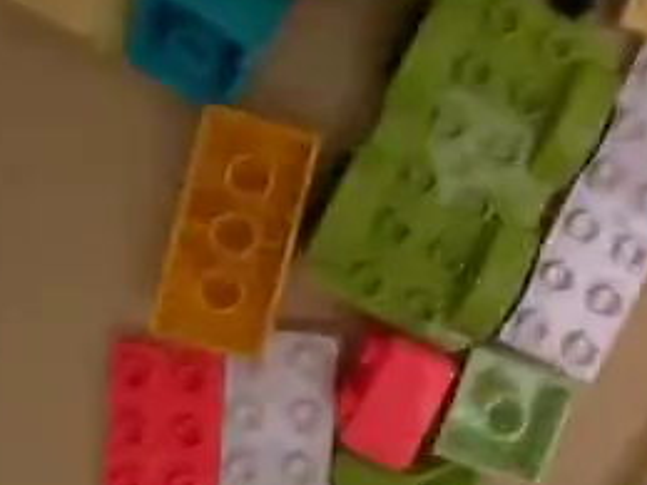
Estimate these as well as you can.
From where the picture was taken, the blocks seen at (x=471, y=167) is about 10.2 inches away.
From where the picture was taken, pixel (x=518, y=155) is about 10.2 inches away.
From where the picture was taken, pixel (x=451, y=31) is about 9.9 inches away.
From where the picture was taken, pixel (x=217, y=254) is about 10.7 inches away.
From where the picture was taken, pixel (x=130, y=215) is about 11.5 inches away.
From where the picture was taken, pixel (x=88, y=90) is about 11.3 inches away.
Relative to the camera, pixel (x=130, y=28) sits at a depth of 10.7 inches.
